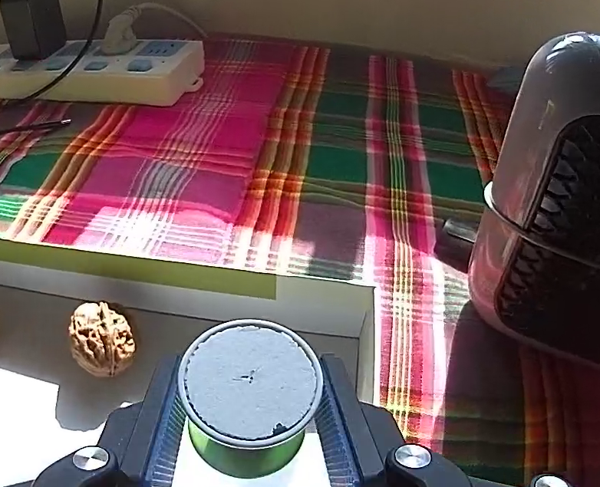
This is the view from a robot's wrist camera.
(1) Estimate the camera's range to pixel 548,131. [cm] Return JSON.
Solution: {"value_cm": 13.6}
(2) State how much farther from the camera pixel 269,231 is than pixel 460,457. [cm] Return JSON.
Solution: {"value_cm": 8.0}
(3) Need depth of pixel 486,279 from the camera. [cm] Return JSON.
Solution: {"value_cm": 18.4}
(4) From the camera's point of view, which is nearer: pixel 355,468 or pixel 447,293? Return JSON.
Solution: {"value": "pixel 355,468"}
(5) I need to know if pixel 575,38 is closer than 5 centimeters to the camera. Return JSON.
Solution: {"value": false}
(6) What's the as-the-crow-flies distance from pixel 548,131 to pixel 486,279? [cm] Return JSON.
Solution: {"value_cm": 7.0}
